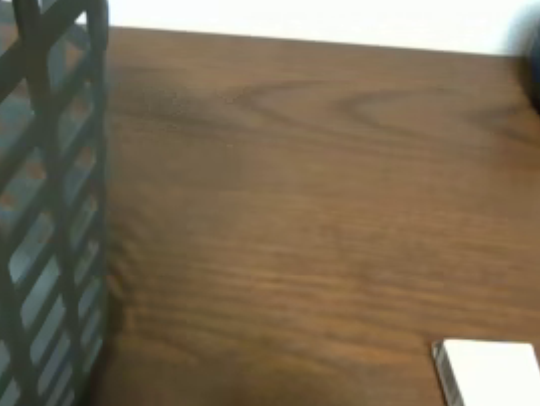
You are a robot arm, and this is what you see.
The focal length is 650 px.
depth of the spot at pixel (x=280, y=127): 51.1 cm
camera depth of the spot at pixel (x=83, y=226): 23.9 cm
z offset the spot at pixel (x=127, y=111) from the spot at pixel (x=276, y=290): 11.8 cm
